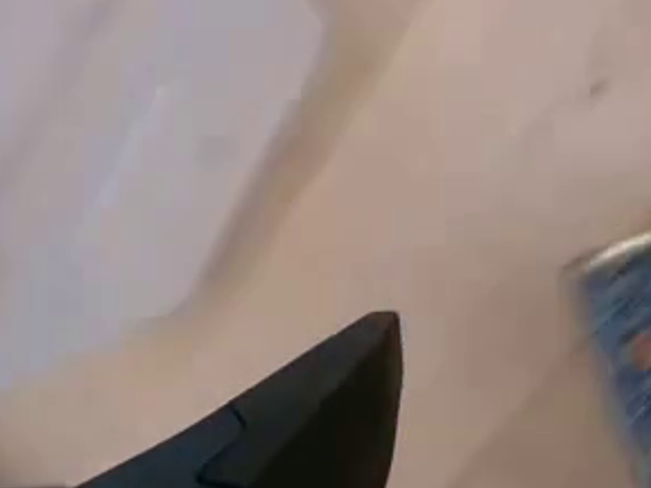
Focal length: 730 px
the spot at pixel column 552, row 66 depth (from camera): 19.5 centimeters
depth at the spot at pixel column 258, row 389: 8.2 centimeters
the spot at pixel column 365, row 204 depth: 21.9 centimeters
the spot at pixel column 310, row 215 depth estimate: 22.6 centimeters
the spot at pixel column 518, row 292 depth value: 20.2 centimeters
